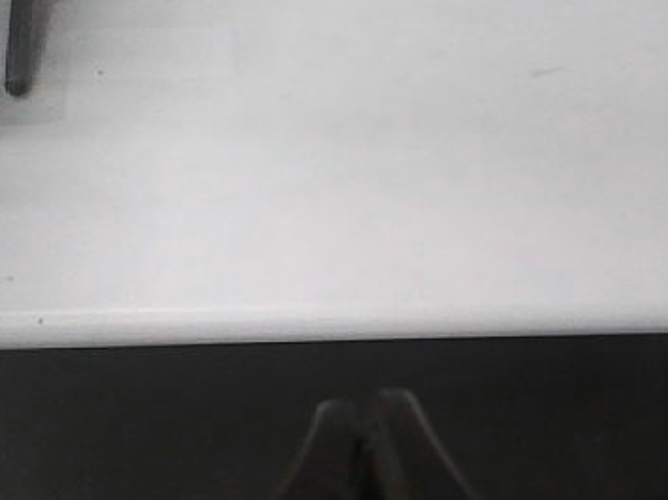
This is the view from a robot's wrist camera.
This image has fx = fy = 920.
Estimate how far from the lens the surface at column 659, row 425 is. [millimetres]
1130 mm.
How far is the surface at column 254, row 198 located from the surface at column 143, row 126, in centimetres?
6 cm.
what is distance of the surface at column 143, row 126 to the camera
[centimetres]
42 cm.
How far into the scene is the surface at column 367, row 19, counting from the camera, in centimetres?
45 cm.
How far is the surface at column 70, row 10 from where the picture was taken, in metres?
0.45 m.
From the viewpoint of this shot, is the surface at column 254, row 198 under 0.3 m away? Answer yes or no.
No.
